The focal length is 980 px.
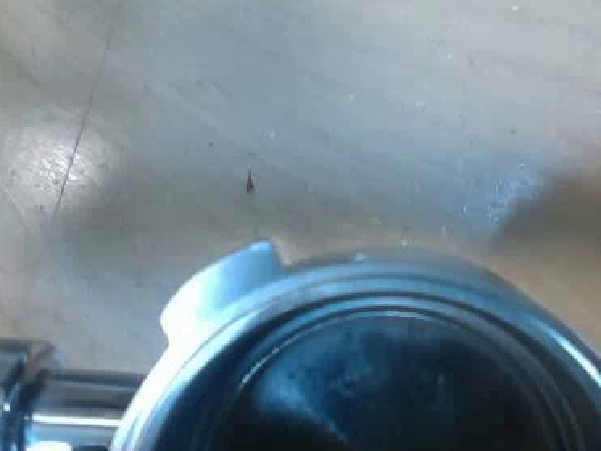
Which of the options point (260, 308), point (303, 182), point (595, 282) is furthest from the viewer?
point (303, 182)

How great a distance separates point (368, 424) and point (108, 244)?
18.9cm

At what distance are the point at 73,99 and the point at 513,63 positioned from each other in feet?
0.43

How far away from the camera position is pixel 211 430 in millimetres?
120

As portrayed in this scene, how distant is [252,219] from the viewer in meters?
0.28

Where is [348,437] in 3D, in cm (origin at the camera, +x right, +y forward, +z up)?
(0.6, 12.3, -2.7)

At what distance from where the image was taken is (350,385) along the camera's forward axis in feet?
0.40

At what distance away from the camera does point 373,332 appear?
122mm

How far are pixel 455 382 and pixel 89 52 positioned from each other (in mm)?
205

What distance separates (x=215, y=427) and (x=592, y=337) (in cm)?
15.9

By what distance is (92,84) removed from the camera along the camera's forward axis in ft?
0.98

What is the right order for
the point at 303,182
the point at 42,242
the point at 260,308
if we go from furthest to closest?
the point at 42,242
the point at 303,182
the point at 260,308

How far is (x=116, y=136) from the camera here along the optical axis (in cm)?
29.6

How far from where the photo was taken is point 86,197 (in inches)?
11.85

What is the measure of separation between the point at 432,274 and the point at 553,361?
1.8 centimetres

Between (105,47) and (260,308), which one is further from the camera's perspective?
(105,47)

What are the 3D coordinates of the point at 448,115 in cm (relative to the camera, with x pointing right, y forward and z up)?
(4.0, 26.2, 3.0)

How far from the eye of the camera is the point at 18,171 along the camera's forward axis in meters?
0.31

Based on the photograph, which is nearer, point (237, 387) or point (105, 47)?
point (237, 387)

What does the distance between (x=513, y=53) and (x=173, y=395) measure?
0.17 metres

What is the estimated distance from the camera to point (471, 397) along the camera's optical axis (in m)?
0.12

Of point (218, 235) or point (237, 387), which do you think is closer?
point (237, 387)

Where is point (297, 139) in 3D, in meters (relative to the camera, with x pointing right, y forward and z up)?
(-0.001, 0.277, 0.024)
